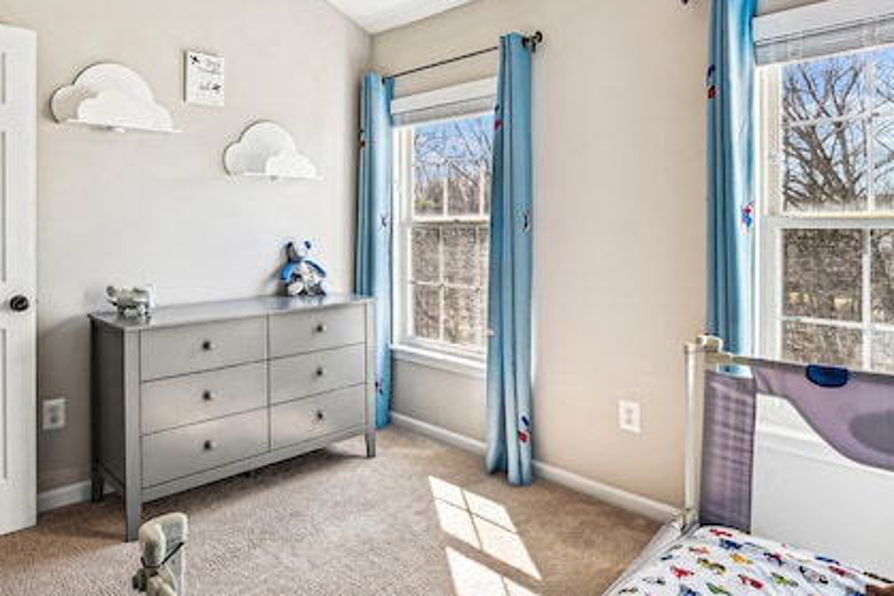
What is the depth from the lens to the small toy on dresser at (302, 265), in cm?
347.1
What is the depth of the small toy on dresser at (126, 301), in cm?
268.9
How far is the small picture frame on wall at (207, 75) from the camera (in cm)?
313.9
